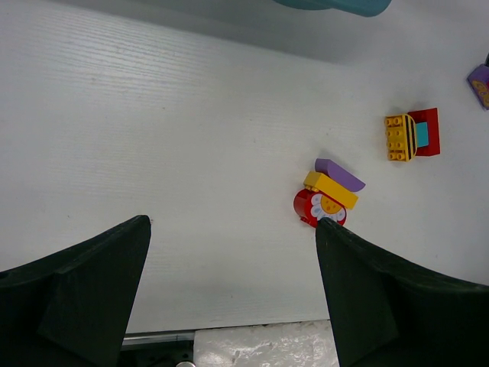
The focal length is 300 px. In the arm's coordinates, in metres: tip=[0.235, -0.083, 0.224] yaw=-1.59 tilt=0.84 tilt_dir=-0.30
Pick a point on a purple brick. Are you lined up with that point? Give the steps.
Purple brick: pixel (325, 166)
Spot straight below the gripper: (184, 187)
Error right in the picture ≈ 0.169 m
Error up in the picture ≈ 0.025 m
Picture right, in the arm's axes = (cos(yaw), sin(yaw)) = (cos(-1.59), sin(-1.59)) = (-0.019, -1.000)
Picture up, in the arm's axes = (-sin(yaw), cos(yaw)) = (1.000, -0.019)
Move = error right · picture right + error up · picture up = 0.169 · (-0.019, -1.000) + 0.025 · (1.000, -0.019) = (0.022, -0.169) m
New position = tip + move = (0.235, -0.083) + (0.022, -0.169) = (0.257, -0.252) m
Length of the move = √(0.022² + (-0.169)²) = 0.170 m
Lined up (within 0.02 m)? 0.170 ≥ 0.02, so no
